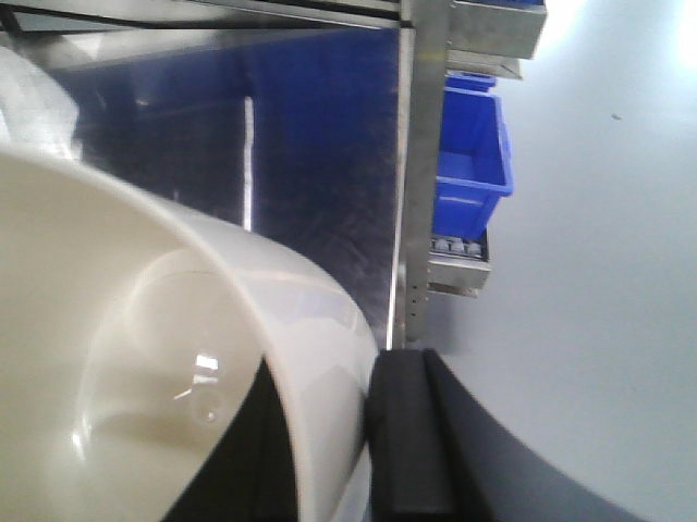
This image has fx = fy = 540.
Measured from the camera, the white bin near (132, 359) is 0.17 meters away.
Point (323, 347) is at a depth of 0.10 meters.
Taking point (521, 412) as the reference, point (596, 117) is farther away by 0.71 meters.
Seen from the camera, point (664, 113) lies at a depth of 1.83 meters.
